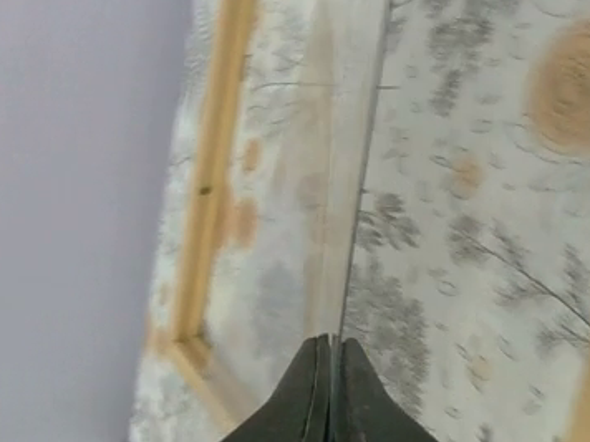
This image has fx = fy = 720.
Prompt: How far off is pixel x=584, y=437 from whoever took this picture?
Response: Roughly 17.5 centimetres from the viewpoint.

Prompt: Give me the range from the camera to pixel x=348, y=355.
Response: Roughly 13.0 centimetres.

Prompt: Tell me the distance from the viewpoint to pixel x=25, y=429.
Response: It's roughly 62.0 centimetres from the lens.

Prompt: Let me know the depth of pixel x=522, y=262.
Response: That's 22.0 centimetres.

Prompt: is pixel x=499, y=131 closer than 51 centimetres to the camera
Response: Yes.

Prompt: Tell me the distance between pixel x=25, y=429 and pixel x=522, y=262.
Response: That's roughly 52.9 centimetres.

